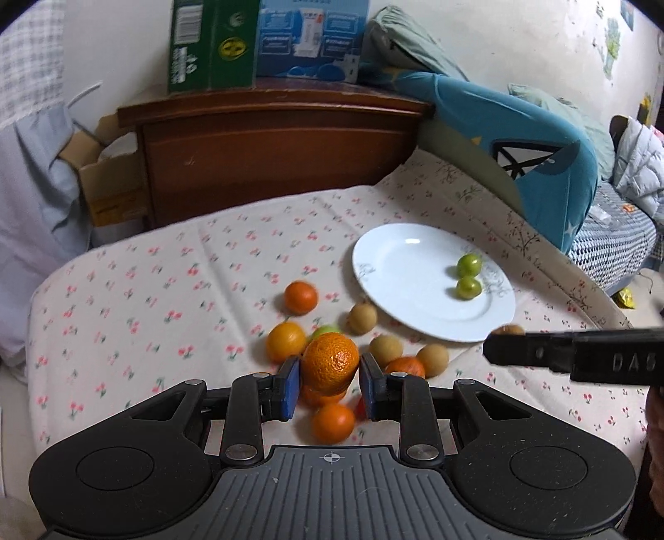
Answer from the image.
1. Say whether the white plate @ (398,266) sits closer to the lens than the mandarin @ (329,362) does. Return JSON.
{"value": false}
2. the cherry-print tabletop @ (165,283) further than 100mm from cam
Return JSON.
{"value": true}
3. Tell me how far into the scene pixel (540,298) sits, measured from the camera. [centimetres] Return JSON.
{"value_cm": 35.9}
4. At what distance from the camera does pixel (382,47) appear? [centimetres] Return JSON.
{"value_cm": 47.8}
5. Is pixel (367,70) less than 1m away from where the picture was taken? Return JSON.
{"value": true}
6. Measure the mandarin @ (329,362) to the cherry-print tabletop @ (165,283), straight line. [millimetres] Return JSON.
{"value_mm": 241}
